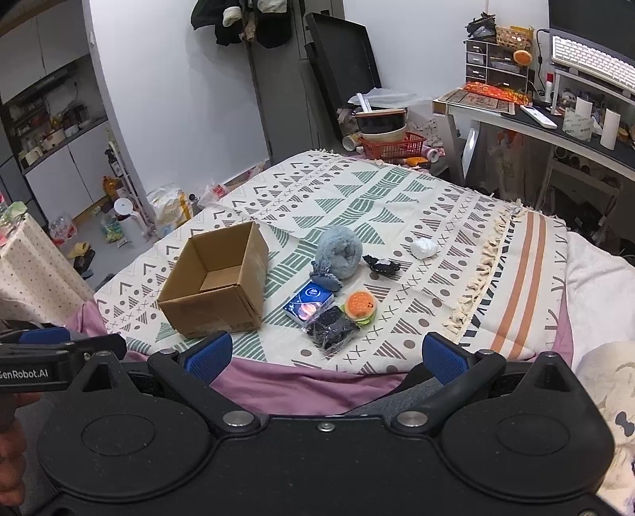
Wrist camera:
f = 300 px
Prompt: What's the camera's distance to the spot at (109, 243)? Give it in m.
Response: 1.59 meters

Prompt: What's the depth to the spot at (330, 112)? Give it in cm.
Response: 101 centimeters

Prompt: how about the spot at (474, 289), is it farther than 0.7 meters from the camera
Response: no

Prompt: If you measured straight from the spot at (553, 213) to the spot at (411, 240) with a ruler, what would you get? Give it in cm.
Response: 70 centimeters

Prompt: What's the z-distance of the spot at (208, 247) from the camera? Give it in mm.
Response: 574 millimeters

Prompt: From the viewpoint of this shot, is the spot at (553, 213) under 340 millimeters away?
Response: no

